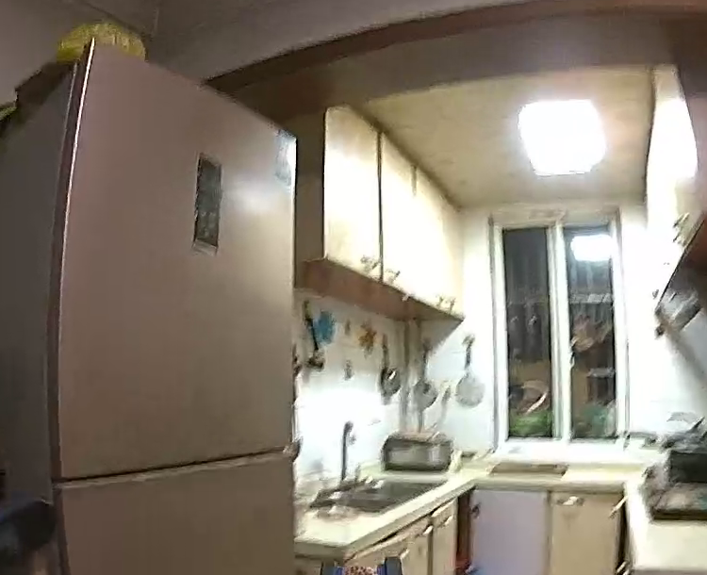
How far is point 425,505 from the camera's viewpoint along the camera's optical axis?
212.6 cm

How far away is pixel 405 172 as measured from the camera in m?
2.683

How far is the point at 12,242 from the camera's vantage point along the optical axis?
89.1 cm

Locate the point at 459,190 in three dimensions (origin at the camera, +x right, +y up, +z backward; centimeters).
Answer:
(58.6, 55.8, -322.1)

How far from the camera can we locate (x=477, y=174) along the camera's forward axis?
9.826 ft

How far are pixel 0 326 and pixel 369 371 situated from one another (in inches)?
91.00

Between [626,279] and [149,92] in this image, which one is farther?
[626,279]

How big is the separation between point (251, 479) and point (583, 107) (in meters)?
1.937

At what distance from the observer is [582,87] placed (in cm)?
201.1

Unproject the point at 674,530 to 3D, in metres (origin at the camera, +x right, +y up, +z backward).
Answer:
(1.011, -0.700, -1.492)

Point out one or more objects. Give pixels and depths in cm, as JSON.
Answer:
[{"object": "fridge", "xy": [133, 386], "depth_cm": 85.0}]

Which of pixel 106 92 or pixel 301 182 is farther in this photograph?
pixel 301 182

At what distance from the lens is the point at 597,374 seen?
3176 mm

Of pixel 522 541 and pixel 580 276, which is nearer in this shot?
pixel 522 541

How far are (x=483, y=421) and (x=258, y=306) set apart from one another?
243.4 centimetres

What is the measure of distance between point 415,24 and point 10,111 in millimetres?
948

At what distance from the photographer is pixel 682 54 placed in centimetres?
125.6

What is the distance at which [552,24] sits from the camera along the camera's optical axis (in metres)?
1.238
